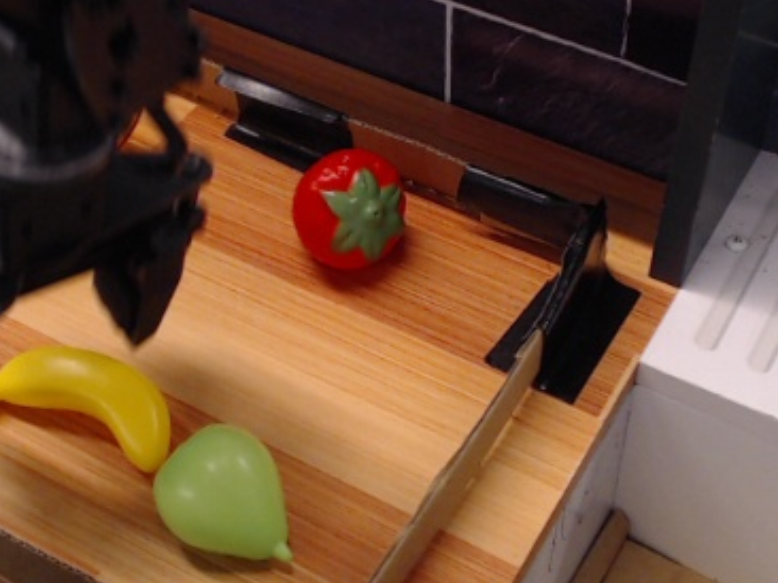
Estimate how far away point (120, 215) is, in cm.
35.2
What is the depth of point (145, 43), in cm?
28.5
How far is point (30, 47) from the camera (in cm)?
27.7
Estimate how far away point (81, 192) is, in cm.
32.8
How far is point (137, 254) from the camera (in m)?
0.373
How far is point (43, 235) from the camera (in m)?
0.333
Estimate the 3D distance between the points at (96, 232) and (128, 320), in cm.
6.3
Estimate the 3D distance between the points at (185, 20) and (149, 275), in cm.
9.8
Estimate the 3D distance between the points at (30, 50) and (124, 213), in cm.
8.4
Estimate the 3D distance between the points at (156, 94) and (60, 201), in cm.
4.3
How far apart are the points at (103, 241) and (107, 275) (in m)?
0.039
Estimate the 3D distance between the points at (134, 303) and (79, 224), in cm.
5.8
